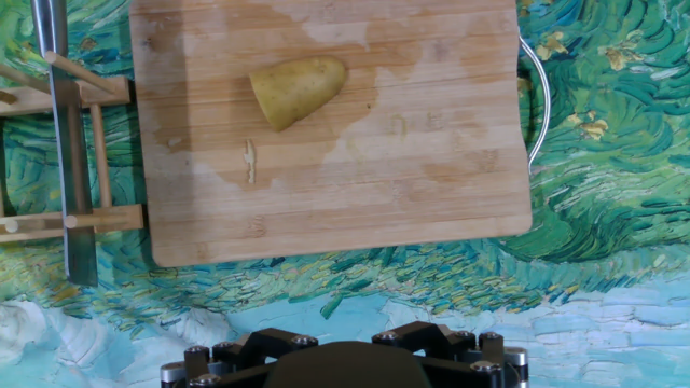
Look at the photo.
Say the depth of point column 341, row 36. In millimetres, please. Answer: I'd estimate 435 millimetres.
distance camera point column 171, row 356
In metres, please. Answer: About 0.428 metres.
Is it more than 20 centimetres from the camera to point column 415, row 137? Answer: Yes
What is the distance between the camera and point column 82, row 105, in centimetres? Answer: Depth: 43.1 centimetres.
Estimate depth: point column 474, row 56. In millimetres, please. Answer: Roughly 440 millimetres.
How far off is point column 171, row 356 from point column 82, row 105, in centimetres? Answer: It's about 22.5 centimetres.
